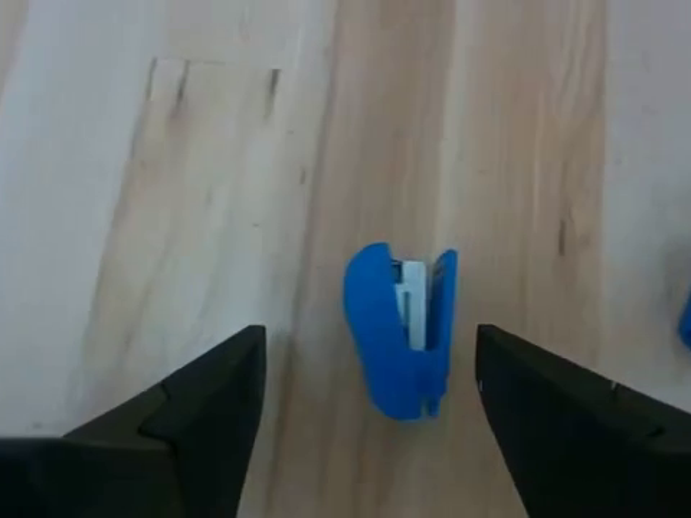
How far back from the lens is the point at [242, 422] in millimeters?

84mm.

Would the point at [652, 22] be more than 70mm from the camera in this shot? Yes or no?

Yes.

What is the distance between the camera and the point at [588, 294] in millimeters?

120mm.

